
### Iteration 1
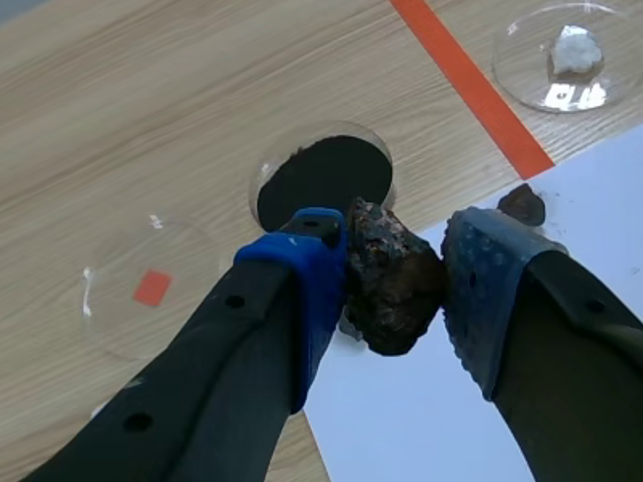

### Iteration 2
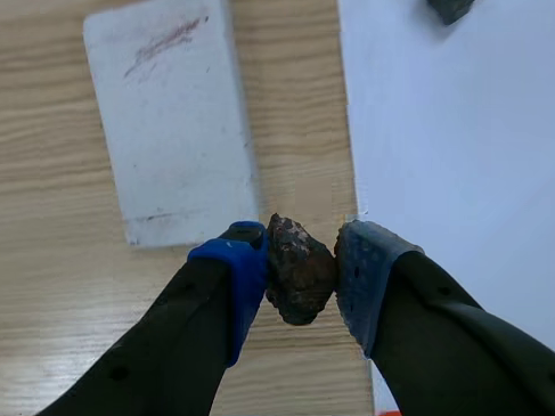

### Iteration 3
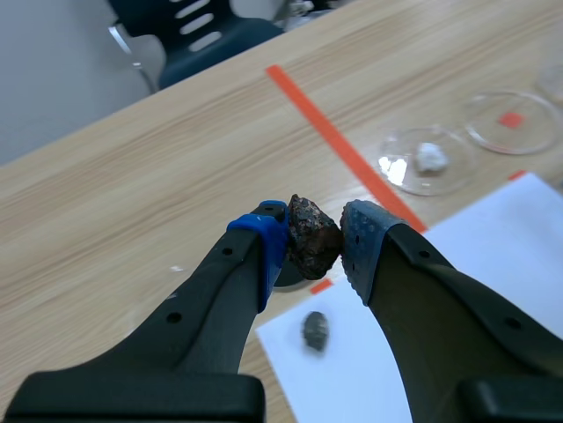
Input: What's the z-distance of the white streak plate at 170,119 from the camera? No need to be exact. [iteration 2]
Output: Measured from the camera, the white streak plate at 170,119 is 7 in away.
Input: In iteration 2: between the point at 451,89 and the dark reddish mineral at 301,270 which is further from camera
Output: Of the point at 451,89 and the dark reddish mineral at 301,270, the one with the larger depth is the point at 451,89.
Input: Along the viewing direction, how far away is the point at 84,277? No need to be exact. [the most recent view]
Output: Relative to the camera, the point at 84,277 sits at a depth of 14 in.
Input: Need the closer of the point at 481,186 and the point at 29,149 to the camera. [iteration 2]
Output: In the depth comparison of the point at 481,186 and the point at 29,149, the closer one is the point at 481,186.
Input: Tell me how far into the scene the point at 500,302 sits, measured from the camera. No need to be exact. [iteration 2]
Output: By my estimate, the point at 500,302 is 7 in from the camera.
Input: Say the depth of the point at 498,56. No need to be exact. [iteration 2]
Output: The point at 498,56 appears at a camera distance of 7 in.
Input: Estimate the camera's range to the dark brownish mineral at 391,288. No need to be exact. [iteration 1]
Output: The camera is separated from the dark brownish mineral at 391,288 by 5 in.
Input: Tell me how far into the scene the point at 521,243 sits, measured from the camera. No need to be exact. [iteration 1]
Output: The depth of the point at 521,243 is 5 in.
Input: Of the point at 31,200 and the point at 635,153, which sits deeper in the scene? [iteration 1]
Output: When the point at 31,200 and the point at 635,153 are compared by camera distance, the farther is the point at 31,200.
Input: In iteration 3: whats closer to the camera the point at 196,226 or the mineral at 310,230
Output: Between the point at 196,226 and the mineral at 310,230, the one that comes first in depth is the mineral at 310,230.
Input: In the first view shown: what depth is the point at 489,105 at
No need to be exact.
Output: Measured from the camera, the point at 489,105 is 15 in away.
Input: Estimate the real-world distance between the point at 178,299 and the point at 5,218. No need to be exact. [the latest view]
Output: The Euclidean distance from the point at 178,299 to the point at 5,218 measures 18 in.
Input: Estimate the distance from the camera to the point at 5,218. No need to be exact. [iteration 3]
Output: In camera coordinates, the point at 5,218 has a depth of 16 in.
